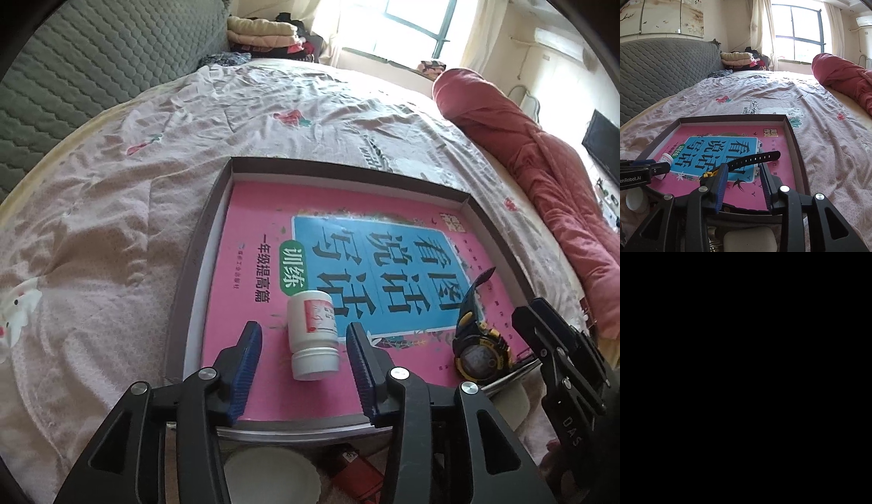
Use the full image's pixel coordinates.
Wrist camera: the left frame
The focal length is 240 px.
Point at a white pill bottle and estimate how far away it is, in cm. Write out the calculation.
Position in the image: (313, 334)
Opposite edges: (288, 338), (337, 332)
Size in the image = √((337 - 288)² + (338 - 332)²) = 49 px
True size ≈ 2.6 cm
Distance from the camera = focal length × true size / size in the image = 240 × 2.6 / 49 = 12.7 cm
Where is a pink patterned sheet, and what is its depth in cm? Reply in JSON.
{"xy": [116, 216], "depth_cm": 16.2}
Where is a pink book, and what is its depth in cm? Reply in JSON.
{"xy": [255, 241], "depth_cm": 18.4}
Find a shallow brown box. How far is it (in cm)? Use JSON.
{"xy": [217, 190], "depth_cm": 18.1}
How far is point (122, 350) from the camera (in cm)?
11.1
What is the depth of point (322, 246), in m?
0.191
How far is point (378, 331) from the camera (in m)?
0.151
